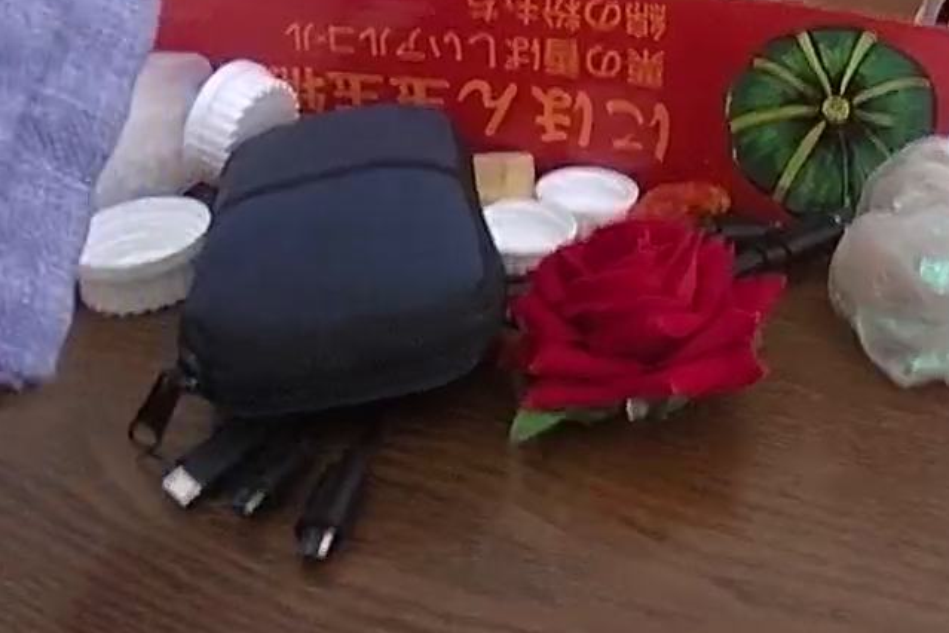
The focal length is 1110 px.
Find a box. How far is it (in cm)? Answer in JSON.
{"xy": [395, 54], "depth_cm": 32.7}
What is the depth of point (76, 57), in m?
0.21
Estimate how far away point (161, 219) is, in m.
0.29
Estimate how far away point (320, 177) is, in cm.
27.4
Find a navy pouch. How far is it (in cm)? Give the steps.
Location: (343, 262)
Endpoints: (192, 283), (490, 237)
Size in pixels = sqrt((490 - 192)^2 + (283 - 237)^2) = 302 px
Actual size ≈ 6.7 cm
Depth = focal length * actual size / size in pixels = 1110 * 6.7 / 302 = 24.6 cm
